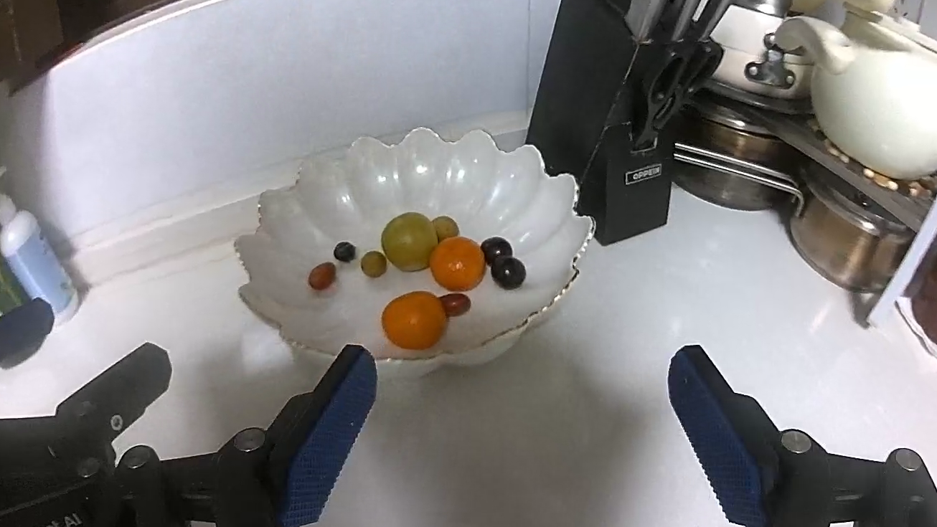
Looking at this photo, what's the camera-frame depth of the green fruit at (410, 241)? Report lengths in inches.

13.7 in.

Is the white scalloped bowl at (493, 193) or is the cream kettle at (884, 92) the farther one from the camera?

The white scalloped bowl.

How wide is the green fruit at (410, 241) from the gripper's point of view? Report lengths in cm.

4.3 cm.

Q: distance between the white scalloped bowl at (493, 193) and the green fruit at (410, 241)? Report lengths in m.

0.112 m.

